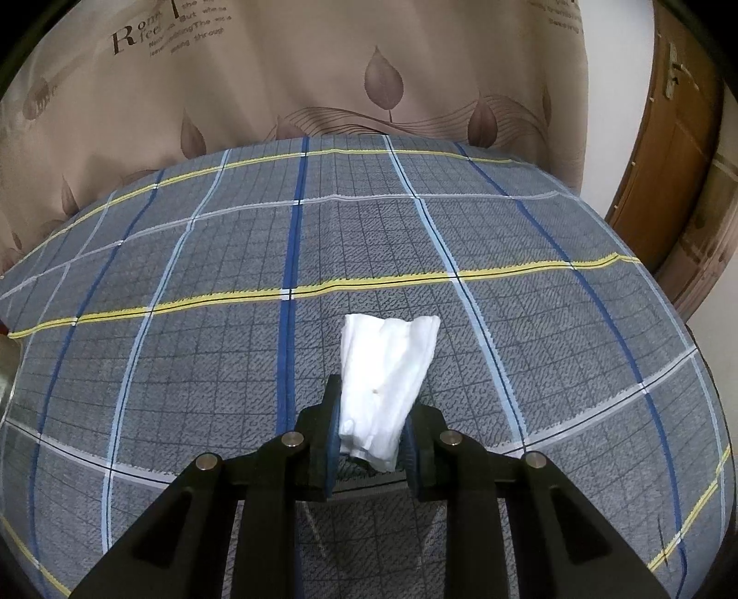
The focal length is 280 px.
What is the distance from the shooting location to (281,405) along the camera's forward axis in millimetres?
120

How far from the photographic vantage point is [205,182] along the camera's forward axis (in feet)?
0.882

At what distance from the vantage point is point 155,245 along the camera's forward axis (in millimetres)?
202

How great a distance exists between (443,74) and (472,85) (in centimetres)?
4.7

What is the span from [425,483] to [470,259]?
15.5cm

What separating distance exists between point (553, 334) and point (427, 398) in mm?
88

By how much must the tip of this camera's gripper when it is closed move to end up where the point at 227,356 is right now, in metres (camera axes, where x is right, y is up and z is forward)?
(-0.075, 0.013, 0.006)

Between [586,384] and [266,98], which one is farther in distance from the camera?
[266,98]

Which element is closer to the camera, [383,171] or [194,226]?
[194,226]

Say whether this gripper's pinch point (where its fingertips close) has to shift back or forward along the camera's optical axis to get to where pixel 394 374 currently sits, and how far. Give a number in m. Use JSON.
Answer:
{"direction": "back", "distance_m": 0.023}

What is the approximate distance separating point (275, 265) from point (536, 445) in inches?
7.21

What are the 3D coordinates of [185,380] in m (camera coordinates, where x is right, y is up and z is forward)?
(-0.096, -0.036, 0.125)

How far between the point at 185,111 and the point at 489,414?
0.450 m

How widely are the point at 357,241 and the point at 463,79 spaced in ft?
1.039

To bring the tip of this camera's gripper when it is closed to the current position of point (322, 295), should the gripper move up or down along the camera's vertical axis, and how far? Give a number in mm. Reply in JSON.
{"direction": "up", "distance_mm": 46}

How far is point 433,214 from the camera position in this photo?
221 millimetres

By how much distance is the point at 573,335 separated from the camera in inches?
5.49

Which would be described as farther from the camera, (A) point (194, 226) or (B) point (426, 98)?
(B) point (426, 98)

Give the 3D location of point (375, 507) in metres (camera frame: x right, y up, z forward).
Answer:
(0.003, -0.075, 0.091)

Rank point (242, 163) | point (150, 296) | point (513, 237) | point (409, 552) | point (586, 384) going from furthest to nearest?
1. point (242, 163)
2. point (513, 237)
3. point (150, 296)
4. point (586, 384)
5. point (409, 552)

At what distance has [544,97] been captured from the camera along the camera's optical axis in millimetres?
262

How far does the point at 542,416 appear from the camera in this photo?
11.1cm

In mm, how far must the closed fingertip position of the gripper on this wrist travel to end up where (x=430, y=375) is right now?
29

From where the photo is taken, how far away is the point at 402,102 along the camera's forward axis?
30.6 cm

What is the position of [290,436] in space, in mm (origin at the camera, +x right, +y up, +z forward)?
(-24, -38, 79)

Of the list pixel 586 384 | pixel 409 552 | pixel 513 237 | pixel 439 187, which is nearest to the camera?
pixel 409 552

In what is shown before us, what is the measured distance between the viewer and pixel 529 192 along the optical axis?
0.260m
